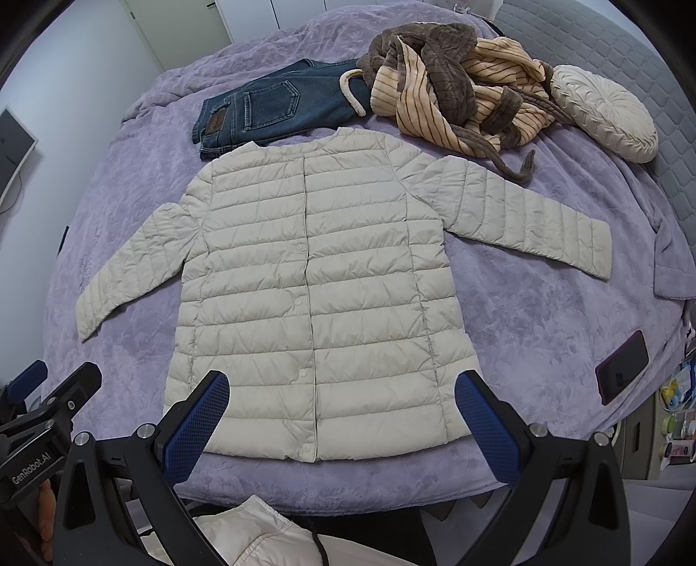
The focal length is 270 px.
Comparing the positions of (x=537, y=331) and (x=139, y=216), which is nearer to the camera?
(x=537, y=331)

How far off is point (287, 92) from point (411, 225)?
0.44 meters

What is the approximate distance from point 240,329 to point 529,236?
0.46 m

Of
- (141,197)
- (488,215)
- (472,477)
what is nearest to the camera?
(472,477)

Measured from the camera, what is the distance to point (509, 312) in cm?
33.5

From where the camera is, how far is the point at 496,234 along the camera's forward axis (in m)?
0.36

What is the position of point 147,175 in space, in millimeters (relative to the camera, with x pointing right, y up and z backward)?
(-527, 329, -530)

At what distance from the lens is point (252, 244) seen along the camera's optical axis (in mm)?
387

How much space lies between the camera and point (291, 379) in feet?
1.01

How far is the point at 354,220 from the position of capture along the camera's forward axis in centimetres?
37.7

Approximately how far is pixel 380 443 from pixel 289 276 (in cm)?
23.9

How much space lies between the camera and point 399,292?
0.33m

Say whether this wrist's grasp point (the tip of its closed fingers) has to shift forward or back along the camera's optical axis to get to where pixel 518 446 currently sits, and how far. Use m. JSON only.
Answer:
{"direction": "back", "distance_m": 0.070}

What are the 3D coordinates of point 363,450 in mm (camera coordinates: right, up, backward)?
(24, -173, -266)

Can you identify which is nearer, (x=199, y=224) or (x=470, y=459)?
(x=470, y=459)

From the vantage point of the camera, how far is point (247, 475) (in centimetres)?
27.5

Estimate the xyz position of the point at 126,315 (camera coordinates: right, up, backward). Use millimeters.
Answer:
(-419, -36, -396)

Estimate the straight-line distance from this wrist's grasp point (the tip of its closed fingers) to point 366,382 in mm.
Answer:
183

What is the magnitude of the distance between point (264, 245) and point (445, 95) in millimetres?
426

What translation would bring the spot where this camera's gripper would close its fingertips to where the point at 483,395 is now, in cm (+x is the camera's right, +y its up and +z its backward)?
(5.4, -0.2, 4.0)

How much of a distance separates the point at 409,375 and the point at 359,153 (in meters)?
0.37

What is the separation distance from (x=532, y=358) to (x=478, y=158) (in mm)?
381

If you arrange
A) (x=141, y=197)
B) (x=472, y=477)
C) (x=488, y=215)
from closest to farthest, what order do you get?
(x=472, y=477) → (x=488, y=215) → (x=141, y=197)

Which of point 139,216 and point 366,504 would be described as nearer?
point 366,504

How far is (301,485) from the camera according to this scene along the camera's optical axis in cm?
26.8

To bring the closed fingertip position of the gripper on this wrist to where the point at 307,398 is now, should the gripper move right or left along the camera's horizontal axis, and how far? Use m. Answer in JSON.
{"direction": "left", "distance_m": 0.041}

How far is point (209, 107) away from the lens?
561 millimetres
